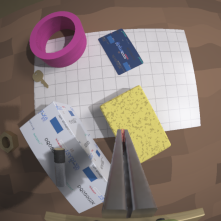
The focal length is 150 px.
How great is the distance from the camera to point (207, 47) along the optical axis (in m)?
0.267

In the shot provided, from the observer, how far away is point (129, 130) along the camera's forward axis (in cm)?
22.7

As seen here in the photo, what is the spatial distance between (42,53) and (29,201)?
0.312 metres

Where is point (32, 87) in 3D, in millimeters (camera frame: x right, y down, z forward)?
(-157, -47, 274)

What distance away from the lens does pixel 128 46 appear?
269 mm

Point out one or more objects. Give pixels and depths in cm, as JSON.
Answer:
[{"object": "key", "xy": [39, 77], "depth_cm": 27.0}, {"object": "card", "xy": [120, 51], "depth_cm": 26.9}, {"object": "sponge", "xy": [137, 122], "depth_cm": 22.7}, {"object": "battery", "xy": [60, 167], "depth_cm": 17.0}, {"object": "box", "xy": [77, 154], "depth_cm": 18.3}]

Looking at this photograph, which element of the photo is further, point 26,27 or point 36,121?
point 26,27

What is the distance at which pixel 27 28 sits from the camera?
280mm

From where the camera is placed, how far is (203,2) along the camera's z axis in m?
0.271

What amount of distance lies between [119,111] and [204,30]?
0.274m

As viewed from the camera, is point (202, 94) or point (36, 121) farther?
point (202, 94)

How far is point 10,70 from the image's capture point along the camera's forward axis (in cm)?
27.8

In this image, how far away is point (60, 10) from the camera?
0.916 feet

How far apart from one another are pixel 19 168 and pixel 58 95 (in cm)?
18.2

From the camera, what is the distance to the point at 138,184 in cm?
8.1

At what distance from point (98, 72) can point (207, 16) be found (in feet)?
1.005

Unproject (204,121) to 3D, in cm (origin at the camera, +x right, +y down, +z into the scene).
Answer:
(18.6, 2.2, 26.2)
